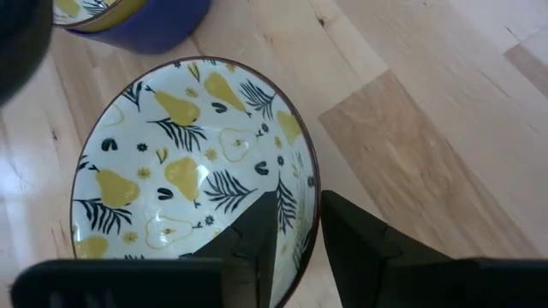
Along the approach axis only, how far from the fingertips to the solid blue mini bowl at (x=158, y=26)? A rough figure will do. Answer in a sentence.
The axial distance from the jaws to the solid blue mini bowl at (x=158, y=26) is 9 centimeters.

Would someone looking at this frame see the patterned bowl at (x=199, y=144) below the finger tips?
No.

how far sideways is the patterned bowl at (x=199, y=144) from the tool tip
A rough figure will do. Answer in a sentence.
To line the gripper up with the patterned bowl at (x=199, y=144), it needs to move 5 centimeters left.

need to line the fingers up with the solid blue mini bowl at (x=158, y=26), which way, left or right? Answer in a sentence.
To reach the solid blue mini bowl at (x=158, y=26), the hand has to go left.

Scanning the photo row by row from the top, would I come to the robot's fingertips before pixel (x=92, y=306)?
Yes.

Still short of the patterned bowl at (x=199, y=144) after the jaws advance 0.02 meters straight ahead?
yes

